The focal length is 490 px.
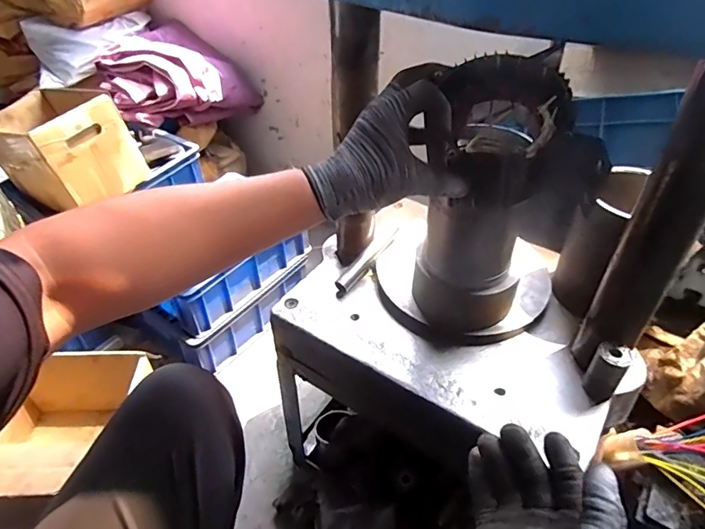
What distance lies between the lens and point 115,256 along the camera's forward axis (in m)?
0.380

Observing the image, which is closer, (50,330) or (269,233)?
(50,330)

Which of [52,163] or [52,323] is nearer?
[52,323]

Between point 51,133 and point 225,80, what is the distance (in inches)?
23.60

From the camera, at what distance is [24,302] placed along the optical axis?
335 millimetres

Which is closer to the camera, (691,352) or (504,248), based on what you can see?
(504,248)

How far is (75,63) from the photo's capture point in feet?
4.735

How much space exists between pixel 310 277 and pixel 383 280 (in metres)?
0.120

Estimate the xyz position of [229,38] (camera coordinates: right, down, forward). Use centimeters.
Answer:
(-38.6, -70.9, 149.8)

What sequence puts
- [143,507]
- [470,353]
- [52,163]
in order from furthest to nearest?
1. [52,163]
2. [470,353]
3. [143,507]

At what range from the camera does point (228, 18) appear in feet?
4.809

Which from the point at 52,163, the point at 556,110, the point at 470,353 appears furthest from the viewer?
the point at 52,163

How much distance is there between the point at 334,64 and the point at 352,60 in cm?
2.6

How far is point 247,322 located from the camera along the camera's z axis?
1193 mm

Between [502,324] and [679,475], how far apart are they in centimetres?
27.2

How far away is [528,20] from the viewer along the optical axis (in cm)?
39.8

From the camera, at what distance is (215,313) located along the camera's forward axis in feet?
3.568

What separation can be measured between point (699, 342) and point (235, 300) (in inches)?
34.83

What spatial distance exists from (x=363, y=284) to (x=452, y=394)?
0.232 metres

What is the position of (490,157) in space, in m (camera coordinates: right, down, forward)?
(0.131, -0.102, 0.460)

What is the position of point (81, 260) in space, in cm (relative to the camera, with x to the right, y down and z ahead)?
(-20.7, -0.3, 36.9)

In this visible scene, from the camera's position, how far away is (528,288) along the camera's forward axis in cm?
74.1

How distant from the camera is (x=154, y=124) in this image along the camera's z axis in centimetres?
132.9
